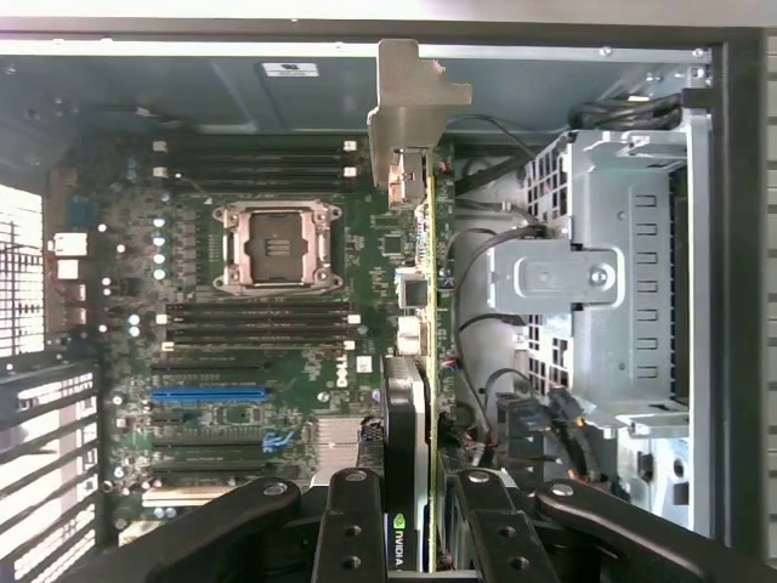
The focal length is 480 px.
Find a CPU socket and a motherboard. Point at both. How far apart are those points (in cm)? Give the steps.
CPU socket: at (276, 239), depth ≈ 38.3 cm
Motherboard: at (247, 288), depth ≈ 38.1 cm
Gap across the image ≈ 4.5 cm
Depth gap = 38.3 − 38.1 = 0.2 cm
Straight-line distance = √(gap across the image² + depth gap²) = √(4.5² + 0.2²) = 4.5 cm
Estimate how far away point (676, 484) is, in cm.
26.4
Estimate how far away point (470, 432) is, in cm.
39.4
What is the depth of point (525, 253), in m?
0.312
